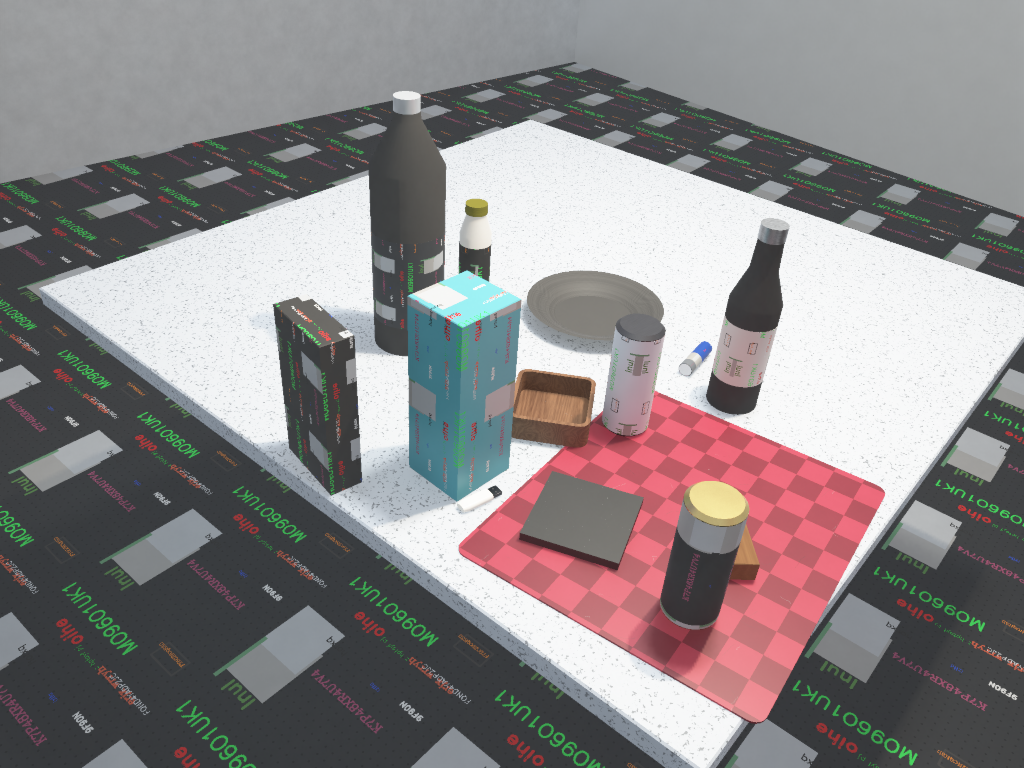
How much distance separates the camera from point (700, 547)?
28.06 inches

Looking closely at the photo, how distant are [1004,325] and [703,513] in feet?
2.626

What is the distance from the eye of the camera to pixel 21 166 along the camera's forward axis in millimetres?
3225

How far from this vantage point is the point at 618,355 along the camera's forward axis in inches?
36.83

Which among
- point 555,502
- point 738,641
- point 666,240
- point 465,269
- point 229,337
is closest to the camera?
point 738,641

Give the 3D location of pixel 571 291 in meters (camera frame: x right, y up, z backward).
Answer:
(0.084, 0.130, -1.242)

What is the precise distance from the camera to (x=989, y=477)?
2.164 meters

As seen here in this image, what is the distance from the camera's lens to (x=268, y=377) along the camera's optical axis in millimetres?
1045

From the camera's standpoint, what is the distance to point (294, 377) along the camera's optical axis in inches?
33.75

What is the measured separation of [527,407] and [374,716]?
0.795 metres

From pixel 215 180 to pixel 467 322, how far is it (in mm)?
2872

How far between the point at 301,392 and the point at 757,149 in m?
3.537

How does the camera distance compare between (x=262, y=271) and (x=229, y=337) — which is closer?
(x=229, y=337)

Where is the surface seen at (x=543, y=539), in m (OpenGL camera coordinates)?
(0.030, -0.148, -0.839)

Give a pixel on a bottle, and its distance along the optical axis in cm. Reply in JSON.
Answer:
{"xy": [475, 240], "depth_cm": 116.0}

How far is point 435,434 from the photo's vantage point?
86.8cm

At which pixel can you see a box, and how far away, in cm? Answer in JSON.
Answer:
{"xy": [461, 381], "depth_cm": 80.4}

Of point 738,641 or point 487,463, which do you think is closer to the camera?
point 738,641

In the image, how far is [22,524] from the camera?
1.848m
